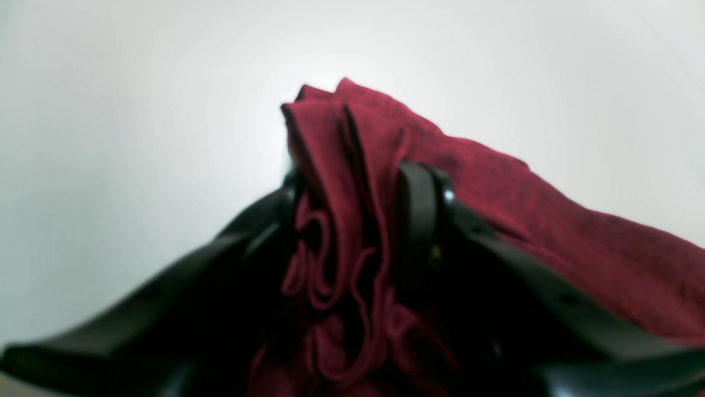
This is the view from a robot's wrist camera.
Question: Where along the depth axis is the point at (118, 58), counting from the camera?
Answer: 10.6cm

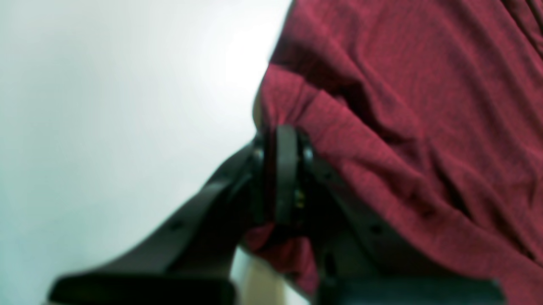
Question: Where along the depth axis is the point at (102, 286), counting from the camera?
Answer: 3.9cm

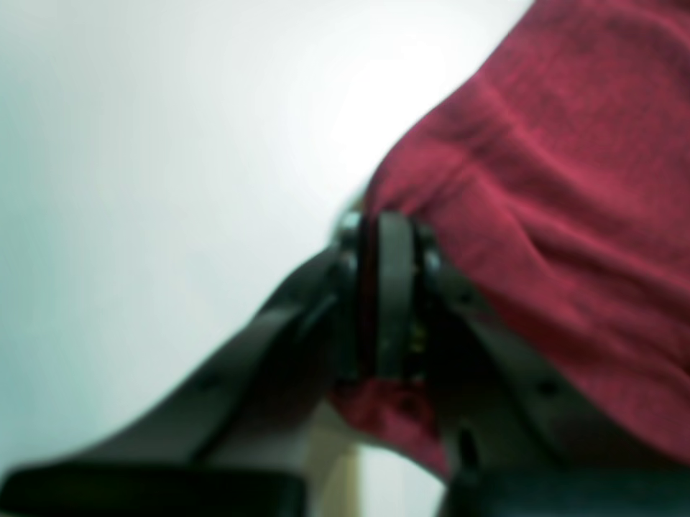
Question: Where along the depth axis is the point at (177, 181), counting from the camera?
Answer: 14.0cm

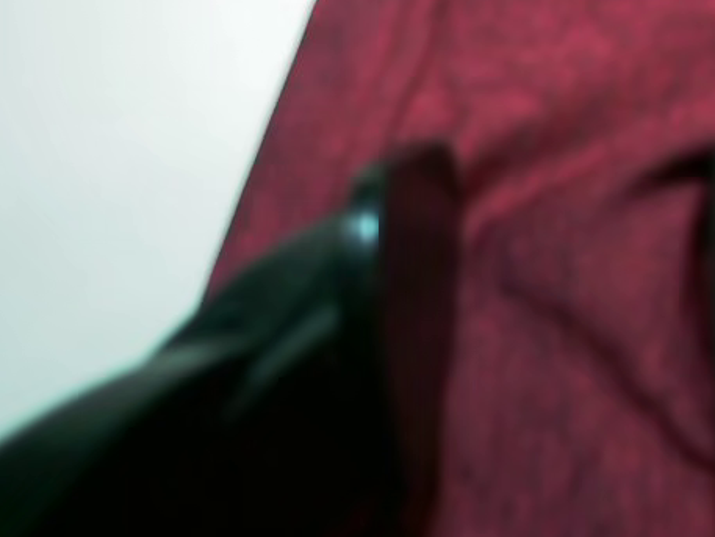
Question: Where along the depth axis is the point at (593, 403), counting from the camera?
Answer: 11.5cm

